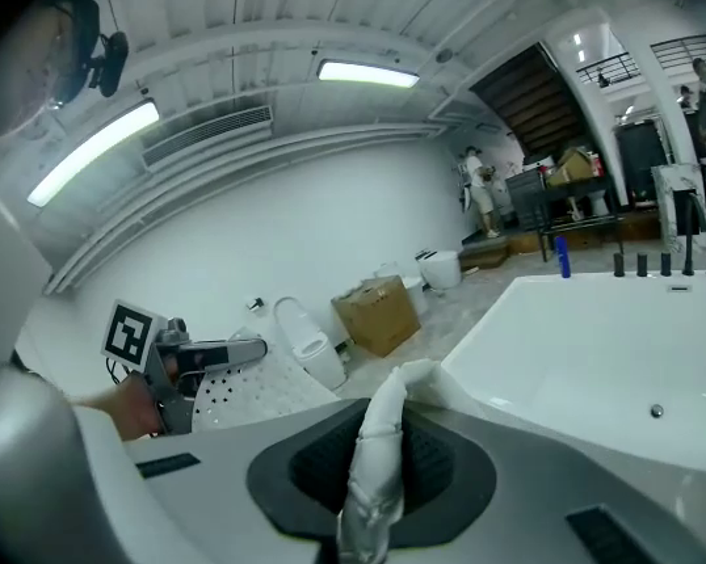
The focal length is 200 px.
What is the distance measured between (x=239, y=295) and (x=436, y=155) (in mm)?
4381

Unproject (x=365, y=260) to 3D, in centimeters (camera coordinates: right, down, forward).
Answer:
(17.4, -31.1, 282.7)

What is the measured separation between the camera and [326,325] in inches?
100.50

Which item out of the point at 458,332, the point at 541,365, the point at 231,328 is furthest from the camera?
the point at 231,328

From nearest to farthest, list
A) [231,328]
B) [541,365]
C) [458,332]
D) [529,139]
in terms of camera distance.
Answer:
[541,365] → [458,332] → [231,328] → [529,139]

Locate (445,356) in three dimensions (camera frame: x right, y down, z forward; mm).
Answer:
(755, 606, 1455)

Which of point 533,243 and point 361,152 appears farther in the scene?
point 361,152

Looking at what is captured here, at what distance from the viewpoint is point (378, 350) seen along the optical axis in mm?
1961

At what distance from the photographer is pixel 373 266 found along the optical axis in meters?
2.872

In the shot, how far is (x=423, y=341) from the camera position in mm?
1848

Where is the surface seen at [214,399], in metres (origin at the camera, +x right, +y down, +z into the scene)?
(-0.160, 0.128, 0.182)

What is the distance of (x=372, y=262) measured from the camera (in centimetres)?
286.6

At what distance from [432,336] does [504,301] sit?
3.954 ft

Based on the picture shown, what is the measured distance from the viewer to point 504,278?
2.115 metres

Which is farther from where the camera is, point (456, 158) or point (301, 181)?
point (456, 158)

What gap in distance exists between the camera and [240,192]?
2.264 meters

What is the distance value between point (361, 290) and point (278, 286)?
1004 millimetres

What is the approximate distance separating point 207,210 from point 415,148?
3624 millimetres

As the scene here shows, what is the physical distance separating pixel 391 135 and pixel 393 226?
1672 millimetres

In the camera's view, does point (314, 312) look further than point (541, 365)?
Yes

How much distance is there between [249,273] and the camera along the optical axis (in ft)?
7.388

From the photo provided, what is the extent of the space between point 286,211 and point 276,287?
0.970 meters

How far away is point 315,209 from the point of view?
260.5 centimetres
